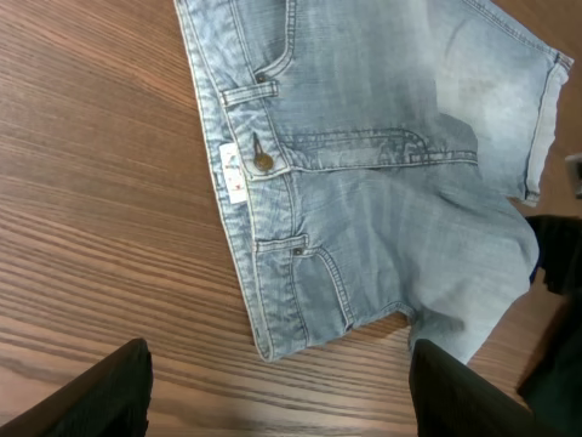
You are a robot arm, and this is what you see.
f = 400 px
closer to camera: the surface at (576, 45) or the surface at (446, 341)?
the surface at (446, 341)
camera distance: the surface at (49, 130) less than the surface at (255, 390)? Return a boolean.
true
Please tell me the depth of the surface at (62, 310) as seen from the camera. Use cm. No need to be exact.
about 30 centimetres
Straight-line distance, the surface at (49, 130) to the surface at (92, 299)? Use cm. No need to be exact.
about 13 centimetres
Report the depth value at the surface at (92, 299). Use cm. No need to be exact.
about 31 centimetres
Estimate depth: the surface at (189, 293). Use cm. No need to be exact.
about 34 centimetres
